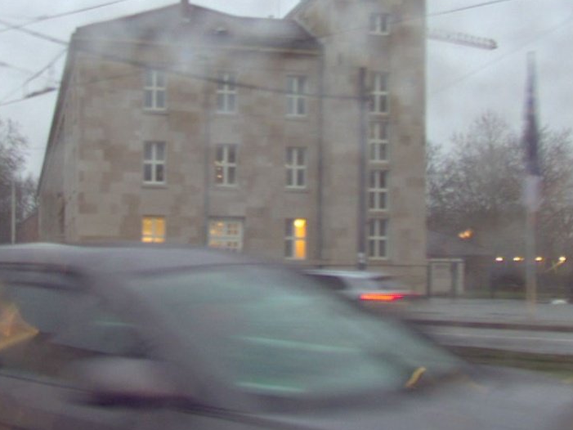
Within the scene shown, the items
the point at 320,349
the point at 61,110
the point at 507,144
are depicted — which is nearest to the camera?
the point at 320,349

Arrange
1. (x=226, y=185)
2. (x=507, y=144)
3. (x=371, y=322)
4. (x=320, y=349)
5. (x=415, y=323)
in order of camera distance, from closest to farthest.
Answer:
1. (x=415, y=323)
2. (x=371, y=322)
3. (x=320, y=349)
4. (x=226, y=185)
5. (x=507, y=144)

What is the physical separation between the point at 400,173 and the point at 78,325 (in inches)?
1528

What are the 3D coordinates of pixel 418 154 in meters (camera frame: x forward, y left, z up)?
(41.92, -6.32, 2.86)

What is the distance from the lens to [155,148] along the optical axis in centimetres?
3942

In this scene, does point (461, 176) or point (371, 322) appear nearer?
point (371, 322)

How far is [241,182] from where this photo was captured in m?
40.4

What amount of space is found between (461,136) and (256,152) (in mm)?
33557

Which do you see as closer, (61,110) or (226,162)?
(226,162)

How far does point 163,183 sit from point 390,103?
12306 millimetres

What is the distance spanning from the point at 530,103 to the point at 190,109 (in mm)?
20069

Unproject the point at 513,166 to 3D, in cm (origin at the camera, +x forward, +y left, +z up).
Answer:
(7117, -1841, 383)

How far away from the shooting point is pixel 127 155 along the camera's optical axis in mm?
38686

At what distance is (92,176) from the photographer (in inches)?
1499

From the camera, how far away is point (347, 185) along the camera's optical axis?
133 ft

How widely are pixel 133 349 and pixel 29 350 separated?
0.62m

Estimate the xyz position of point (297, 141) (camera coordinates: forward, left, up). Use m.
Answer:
(41.48, -0.41, 3.58)

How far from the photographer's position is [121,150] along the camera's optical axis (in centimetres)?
3859

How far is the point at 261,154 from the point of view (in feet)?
134

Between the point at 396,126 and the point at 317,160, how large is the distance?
4.11 m

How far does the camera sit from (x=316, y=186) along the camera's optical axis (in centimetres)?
4170

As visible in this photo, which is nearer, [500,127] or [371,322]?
[371,322]

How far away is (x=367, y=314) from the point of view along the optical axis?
3.63m
